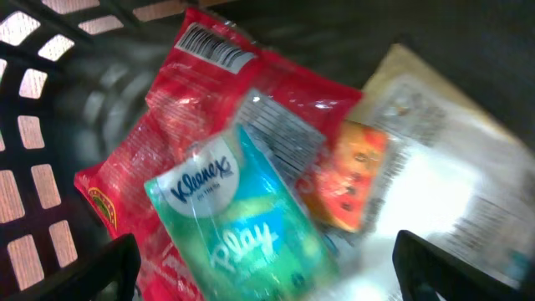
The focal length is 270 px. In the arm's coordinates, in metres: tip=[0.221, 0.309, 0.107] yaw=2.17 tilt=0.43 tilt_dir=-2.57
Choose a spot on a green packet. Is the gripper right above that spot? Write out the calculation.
Green packet: at (246, 237)
Spot straight below the gripper: (265, 234)
Offset right in the image ~ -0.008 m
Offset up in the image ~ -0.002 m
Image right, in the arm's axes = (cos(yaw), sin(yaw)) = (cos(2.17), sin(2.17)) = (-0.564, 0.826)
Image up, in the arm's axes = (-sin(yaw), cos(yaw)) = (-0.826, -0.564)
Move = offset right * image right + offset up * image up = -0.008 * (-0.564, 0.826) + (-0.002) * (-0.826, -0.564) = (0.006, -0.005) m
New position = tip + move = (0.221, 0.309) + (0.006, -0.005) = (0.227, 0.304) m
Distance to move = sqrt(0.006**2 + (-0.005)**2) = 0.008 m
Lined up (within 0.02 m)? 0.008 < 0.02, so yes
